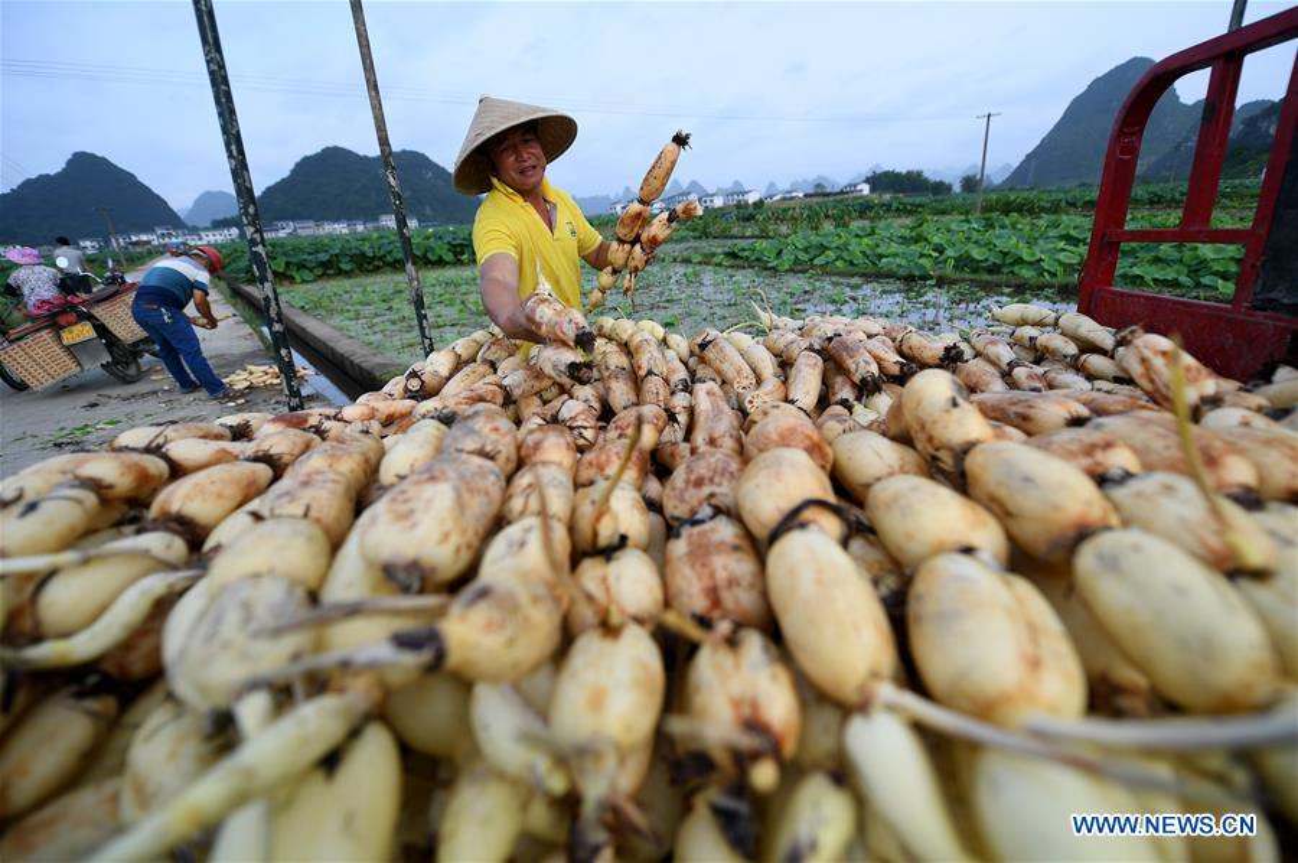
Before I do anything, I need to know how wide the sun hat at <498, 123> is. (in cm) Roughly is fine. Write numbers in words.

forty-two centimetres

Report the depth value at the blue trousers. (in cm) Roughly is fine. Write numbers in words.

four hundred twenty-seven centimetres

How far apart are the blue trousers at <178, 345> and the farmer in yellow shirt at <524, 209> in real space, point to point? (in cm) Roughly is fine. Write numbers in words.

three hundred twenty-two centimetres

